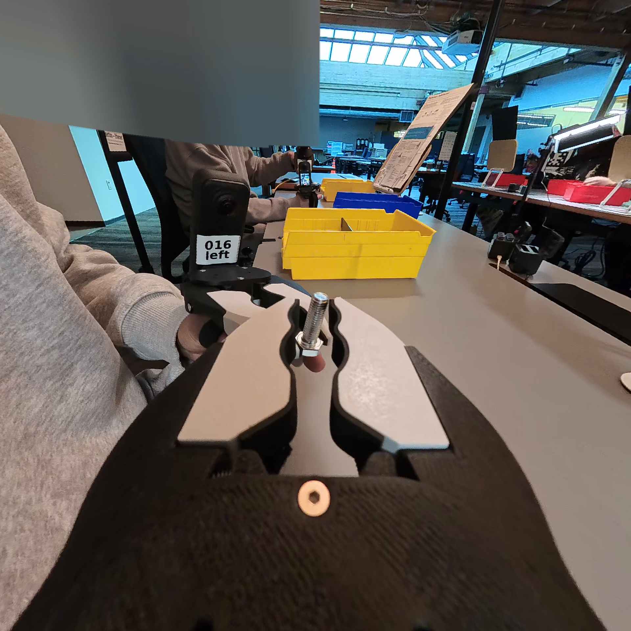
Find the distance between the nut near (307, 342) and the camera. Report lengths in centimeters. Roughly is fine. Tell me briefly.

Looking through the camera, the nut near (307, 342) is about 16 cm away.

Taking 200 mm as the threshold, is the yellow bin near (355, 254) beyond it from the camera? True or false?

True.

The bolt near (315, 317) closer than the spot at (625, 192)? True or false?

True.

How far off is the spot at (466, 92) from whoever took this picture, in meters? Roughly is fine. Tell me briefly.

The distance between the lens and the spot at (466, 92) is 1.00 m.

